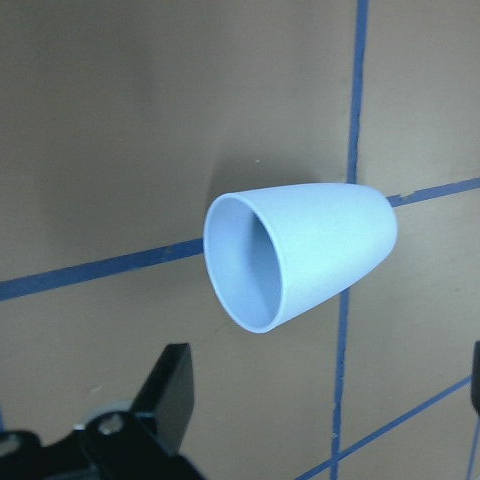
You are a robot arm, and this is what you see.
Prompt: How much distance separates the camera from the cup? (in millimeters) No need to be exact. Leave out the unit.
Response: 231

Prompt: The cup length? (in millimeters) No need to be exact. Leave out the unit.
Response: 118

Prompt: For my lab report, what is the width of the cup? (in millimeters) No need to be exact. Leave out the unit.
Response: 69

